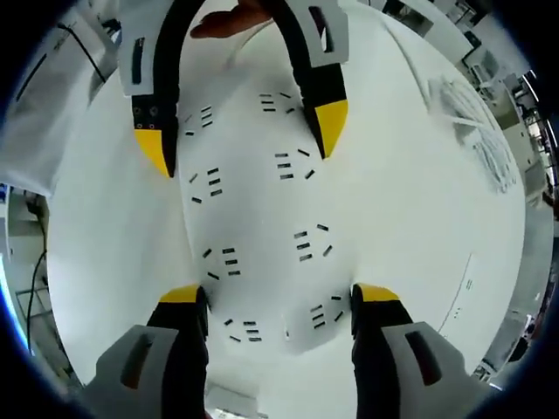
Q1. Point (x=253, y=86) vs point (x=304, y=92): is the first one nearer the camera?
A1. No.

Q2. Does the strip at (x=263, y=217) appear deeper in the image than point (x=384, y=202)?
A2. No.

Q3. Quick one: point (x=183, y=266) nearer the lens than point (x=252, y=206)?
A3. No.

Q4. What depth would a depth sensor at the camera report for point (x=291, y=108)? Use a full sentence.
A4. In this image, the depth of point (x=291, y=108) is roughly 11.5 cm.

